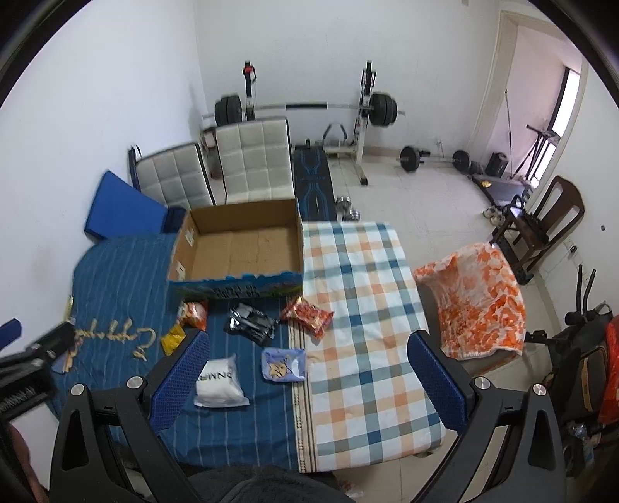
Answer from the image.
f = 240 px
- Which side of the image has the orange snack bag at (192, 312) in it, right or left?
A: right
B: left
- B: left
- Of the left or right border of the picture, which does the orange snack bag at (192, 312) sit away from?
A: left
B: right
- B: right
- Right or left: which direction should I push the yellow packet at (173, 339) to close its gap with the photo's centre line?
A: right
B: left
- A: right
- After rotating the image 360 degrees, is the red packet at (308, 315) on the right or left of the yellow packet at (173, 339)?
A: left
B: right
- B: right
